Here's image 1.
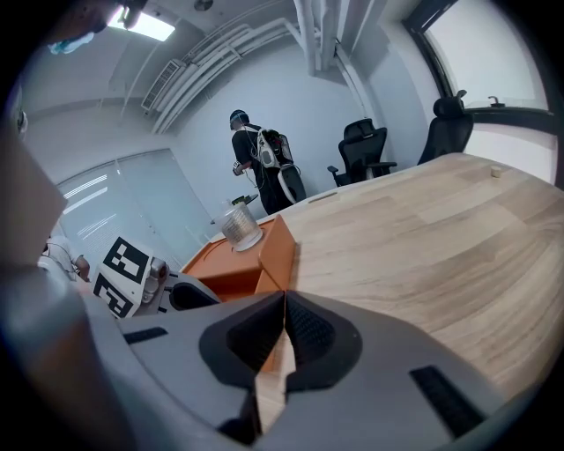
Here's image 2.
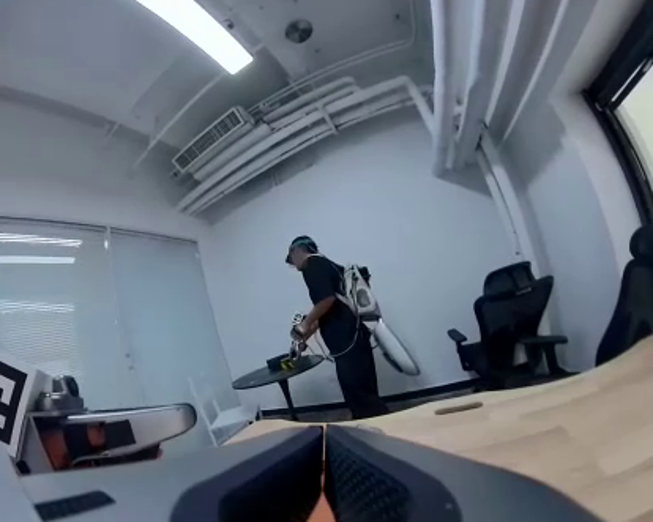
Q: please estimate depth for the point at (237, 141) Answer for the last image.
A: It's about 2.16 m away.
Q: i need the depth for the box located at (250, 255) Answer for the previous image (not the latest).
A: It's 0.21 m away.
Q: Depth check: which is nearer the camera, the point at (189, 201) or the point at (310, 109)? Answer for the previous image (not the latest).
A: The point at (310, 109), by the look of it.
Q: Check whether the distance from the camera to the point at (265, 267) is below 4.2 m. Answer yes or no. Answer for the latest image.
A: Yes.
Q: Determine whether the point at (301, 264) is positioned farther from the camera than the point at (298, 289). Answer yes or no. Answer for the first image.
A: Yes.
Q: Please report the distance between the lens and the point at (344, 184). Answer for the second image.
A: It's roughly 2.37 m from the lens.
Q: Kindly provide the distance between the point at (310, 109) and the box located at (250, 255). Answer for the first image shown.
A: The distance is about 2.10 m.
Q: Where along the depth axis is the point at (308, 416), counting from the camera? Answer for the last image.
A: It's roughly 2.08 m from the lens.
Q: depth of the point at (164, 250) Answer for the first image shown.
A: It's 1.54 m away.
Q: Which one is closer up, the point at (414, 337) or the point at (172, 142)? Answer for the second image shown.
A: The point at (414, 337), it seems.
